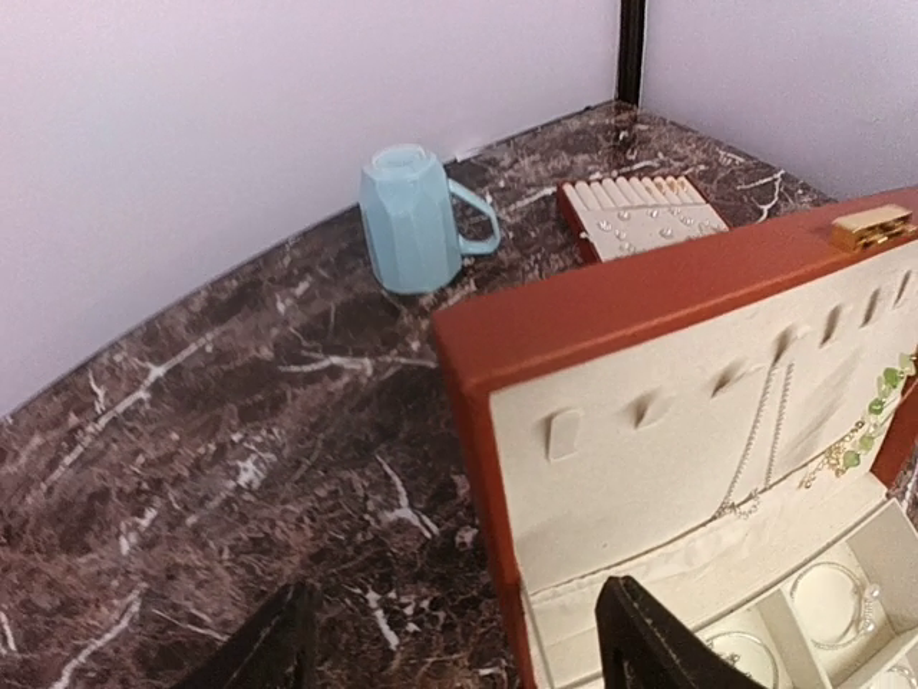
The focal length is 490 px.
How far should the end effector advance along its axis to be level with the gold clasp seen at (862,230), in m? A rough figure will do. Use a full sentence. The fingertips would draw level with the gold clasp seen at (862,230) after a forward move of 0.03 meters.
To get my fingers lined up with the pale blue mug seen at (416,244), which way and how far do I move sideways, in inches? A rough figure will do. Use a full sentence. The left/right displacement of the pale blue mug seen at (416,244) relative to the tool tip is 1 inch left.
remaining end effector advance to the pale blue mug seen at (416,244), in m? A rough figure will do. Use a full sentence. The along-axis distance from the fingertips to the pale blue mug seen at (416,244) works out to 0.33 meters.
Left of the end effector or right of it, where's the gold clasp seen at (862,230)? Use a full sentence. Horizontally, the gold clasp seen at (862,230) is offset from the gripper to the right.
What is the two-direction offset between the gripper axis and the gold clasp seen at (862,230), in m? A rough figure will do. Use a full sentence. To line the gripper up with the gold clasp seen at (862,230) in its own frame, it should move 0.10 meters to the right and 0.08 meters up.
